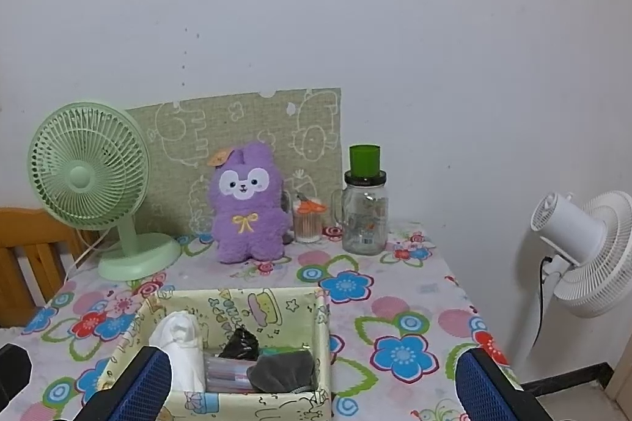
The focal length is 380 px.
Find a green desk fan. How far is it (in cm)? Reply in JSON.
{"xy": [89, 155], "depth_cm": 47.4}
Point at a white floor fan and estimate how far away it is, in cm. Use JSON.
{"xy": [602, 244], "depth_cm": 59.0}
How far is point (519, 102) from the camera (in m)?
0.672
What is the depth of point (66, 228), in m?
0.713
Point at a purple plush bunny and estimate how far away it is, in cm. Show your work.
Location: (252, 222)
Opposite edges: (213, 206), (280, 199)
Size in the image = √((280 - 213)² + (206 - 199)²) = 67 px
True size ≈ 12.1 cm
Distance = focal length × true size / size in the image = 380 × 12.1 / 67 = 68.6 cm
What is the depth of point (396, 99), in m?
0.673
